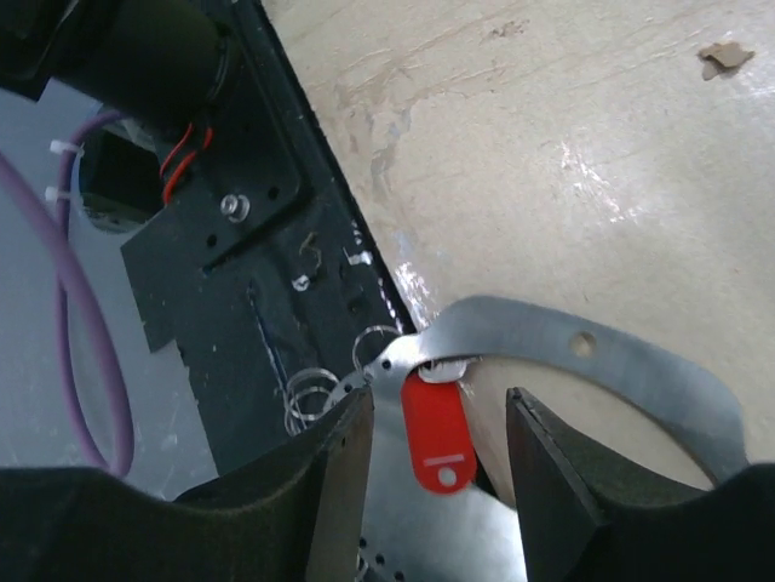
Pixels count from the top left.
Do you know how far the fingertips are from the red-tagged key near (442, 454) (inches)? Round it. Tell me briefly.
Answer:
About 2 inches from the red-tagged key near (442, 454).
